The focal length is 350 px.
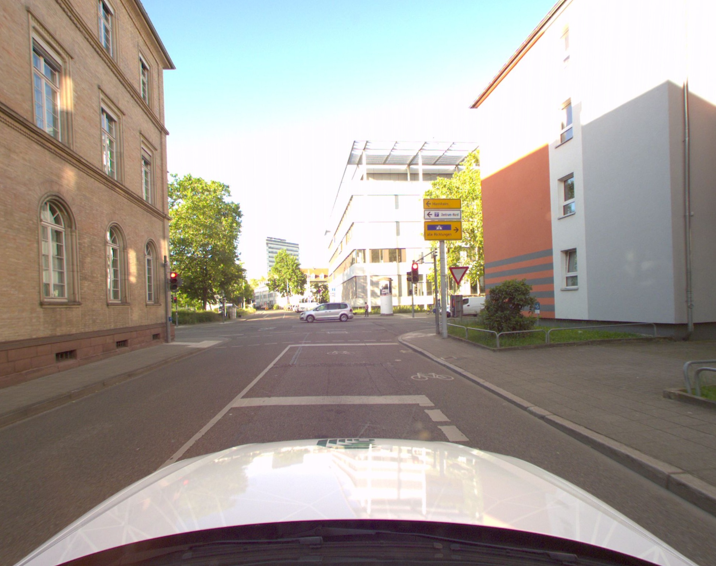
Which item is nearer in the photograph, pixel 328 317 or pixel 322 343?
pixel 322 343

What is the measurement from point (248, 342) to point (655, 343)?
14.2m

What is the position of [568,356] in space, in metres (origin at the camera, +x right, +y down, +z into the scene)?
(5.00, 1.75, 8.62)

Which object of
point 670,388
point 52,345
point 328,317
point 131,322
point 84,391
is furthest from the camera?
point 328,317

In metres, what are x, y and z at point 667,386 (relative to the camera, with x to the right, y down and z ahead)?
(4.45, 1.48, 5.25)

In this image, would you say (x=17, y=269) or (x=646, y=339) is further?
(x=646, y=339)

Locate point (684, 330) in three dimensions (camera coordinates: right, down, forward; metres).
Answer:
(9.16, 1.36, 10.36)

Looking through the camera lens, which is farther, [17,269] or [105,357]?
[105,357]

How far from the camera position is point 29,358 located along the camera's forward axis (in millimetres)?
7679

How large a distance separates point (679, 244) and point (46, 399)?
1546 centimetres

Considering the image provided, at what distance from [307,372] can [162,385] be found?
3.20 meters

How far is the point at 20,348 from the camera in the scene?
7428mm

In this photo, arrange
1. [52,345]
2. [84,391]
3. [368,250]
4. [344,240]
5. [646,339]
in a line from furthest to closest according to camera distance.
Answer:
[344,240] > [368,250] > [646,339] > [52,345] > [84,391]

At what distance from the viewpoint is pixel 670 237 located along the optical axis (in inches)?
406

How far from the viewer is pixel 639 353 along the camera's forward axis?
8499mm

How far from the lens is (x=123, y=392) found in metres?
6.93

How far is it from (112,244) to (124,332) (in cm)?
310

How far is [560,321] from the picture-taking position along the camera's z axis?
1470 cm

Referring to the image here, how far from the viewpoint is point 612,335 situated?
10.5m

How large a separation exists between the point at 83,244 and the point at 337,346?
865cm

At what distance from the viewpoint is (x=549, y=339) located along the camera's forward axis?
34.0ft

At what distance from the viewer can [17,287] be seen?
7.57 m

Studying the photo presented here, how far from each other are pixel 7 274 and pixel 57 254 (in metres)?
2.50
